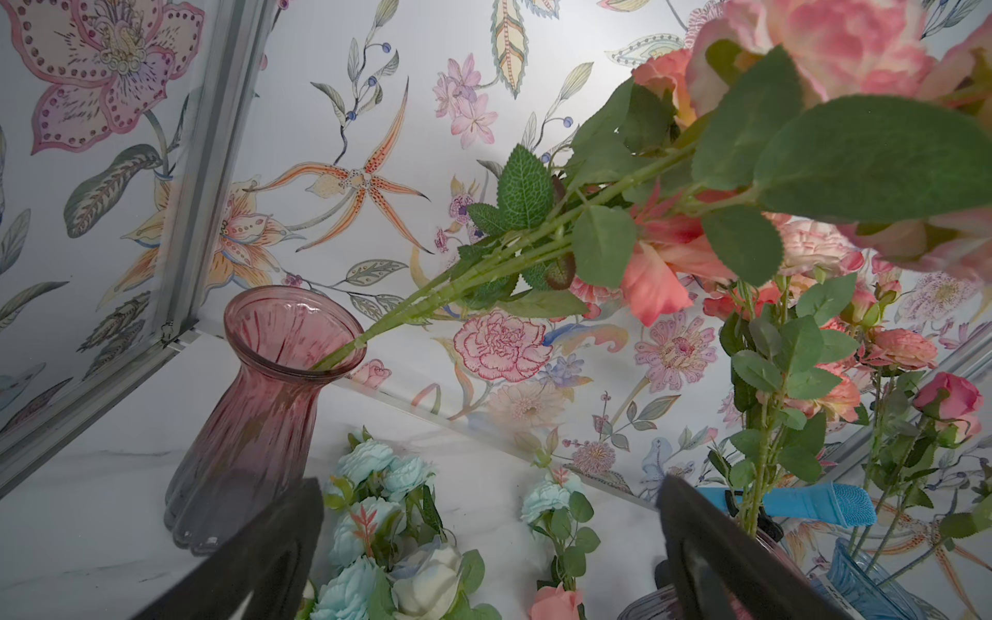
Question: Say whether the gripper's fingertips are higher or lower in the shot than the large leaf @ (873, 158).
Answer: The gripper's fingertips are lower in the shot.

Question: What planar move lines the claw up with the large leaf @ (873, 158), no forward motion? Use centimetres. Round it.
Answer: Move the gripper 11 cm right and 8 cm up.

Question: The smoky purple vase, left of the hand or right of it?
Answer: I'd say left.

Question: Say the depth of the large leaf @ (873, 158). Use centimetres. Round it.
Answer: 10 cm, roughly.

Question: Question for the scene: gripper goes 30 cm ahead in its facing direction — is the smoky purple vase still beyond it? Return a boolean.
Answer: False

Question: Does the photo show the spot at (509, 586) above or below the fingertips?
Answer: The spot at (509, 586) appears below the fingertips in the photo.

